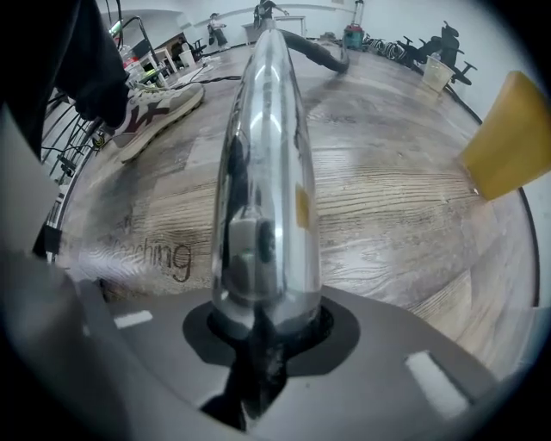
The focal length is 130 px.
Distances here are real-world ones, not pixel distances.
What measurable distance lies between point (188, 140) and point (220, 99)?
150 mm

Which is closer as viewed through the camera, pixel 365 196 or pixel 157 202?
pixel 365 196

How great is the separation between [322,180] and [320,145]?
0.181ft

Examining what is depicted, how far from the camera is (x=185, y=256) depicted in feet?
0.38

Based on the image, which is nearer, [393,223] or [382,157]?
[393,223]

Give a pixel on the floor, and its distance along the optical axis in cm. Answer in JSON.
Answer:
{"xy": [396, 216], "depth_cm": 10.9}

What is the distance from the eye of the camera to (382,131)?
0.494ft

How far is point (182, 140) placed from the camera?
0.19m

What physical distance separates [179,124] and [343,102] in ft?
1.12

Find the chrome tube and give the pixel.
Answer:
(263, 173)

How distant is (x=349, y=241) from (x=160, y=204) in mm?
226

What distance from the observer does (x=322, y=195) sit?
0.414 feet

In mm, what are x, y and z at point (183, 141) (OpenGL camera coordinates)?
(-159, 132, -184)

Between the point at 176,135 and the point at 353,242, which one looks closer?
the point at 353,242

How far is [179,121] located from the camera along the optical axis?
0.719 ft

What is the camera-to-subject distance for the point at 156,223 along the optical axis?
0.13 meters

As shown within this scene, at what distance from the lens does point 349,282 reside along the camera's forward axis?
0.316 feet

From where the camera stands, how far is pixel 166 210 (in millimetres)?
137

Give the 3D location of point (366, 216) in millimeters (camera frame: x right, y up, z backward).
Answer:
(90, 0, -114)
